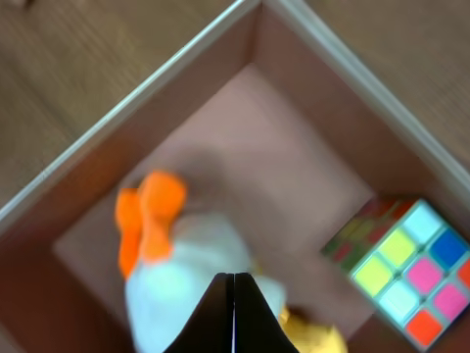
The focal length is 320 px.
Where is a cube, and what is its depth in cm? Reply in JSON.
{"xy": [412, 265], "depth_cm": 16.7}
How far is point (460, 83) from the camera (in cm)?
23.1
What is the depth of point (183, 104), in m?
0.193
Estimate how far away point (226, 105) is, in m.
0.226
